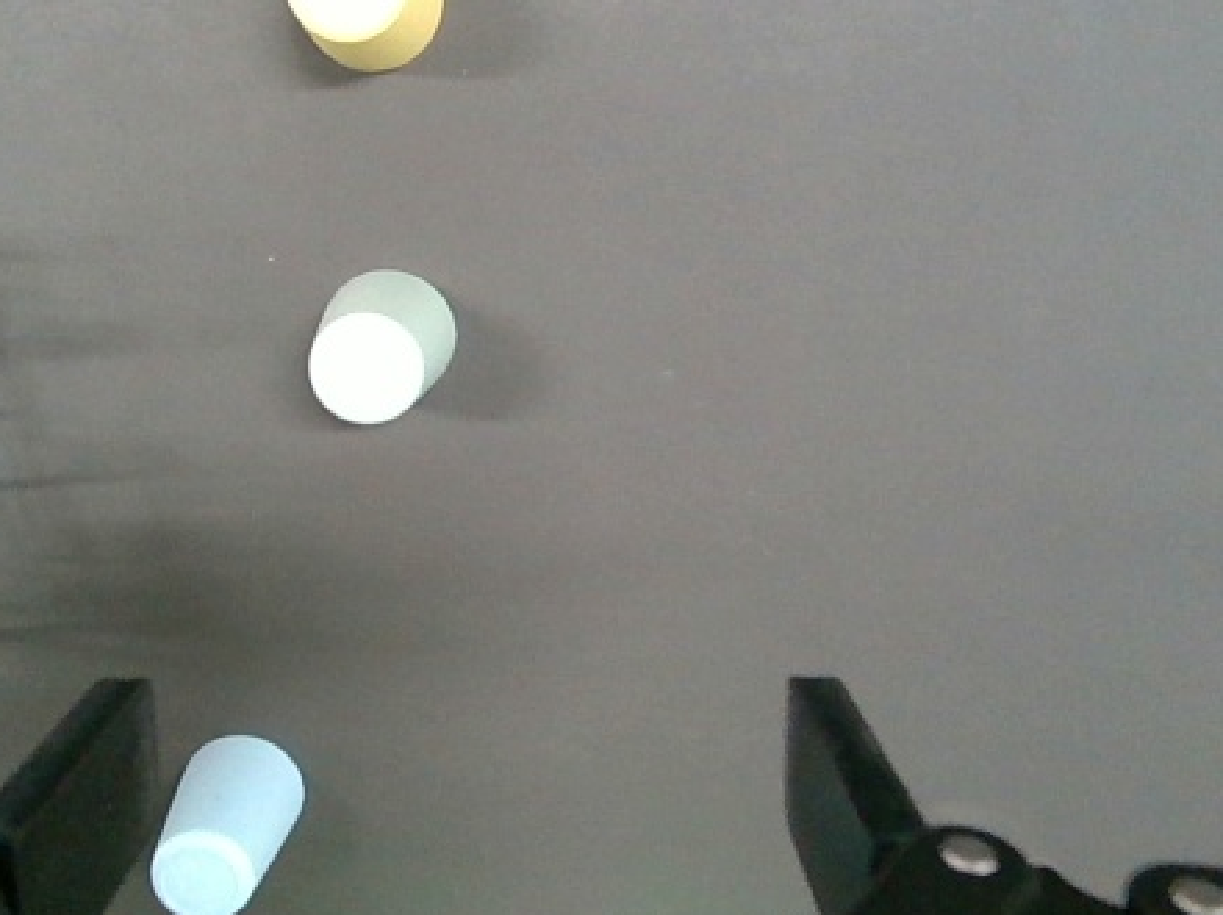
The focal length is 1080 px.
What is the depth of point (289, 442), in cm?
61.8
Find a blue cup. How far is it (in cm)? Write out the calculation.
Location: (223, 827)
Edge pixels: (173, 800), (274, 858)
Span in the image = √((274 − 173)² + (858 − 800)²) = 116 px
True span ≈ 6.6 cm
Depth = focal length × true span ÷ span in the image = 1080 × 6.6 ÷ 116 = 61.4 cm
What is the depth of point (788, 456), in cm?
61.5
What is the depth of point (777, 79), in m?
0.57
